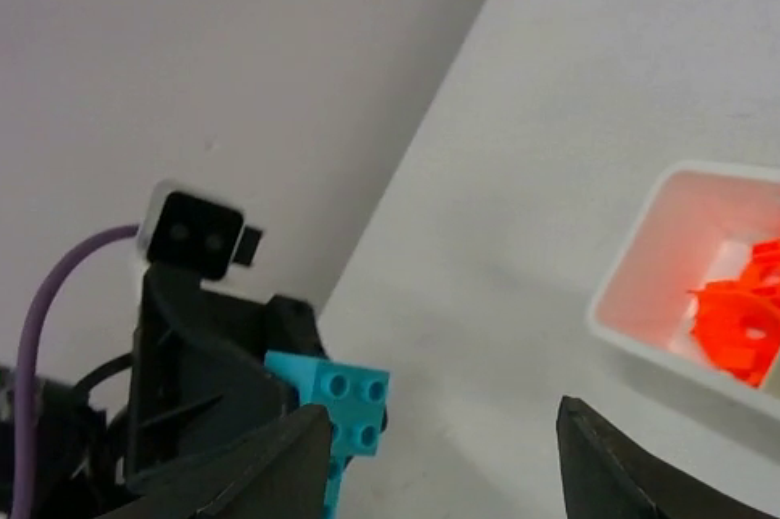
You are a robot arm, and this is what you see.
From the point of view of a person staring straight into this camera, is the white tray at x=708, y=213 toward their left or right? Left
Nudging the white tray at x=708, y=213 so it sits nearer the image's vertical centre line means moving it which way, left or right? Left
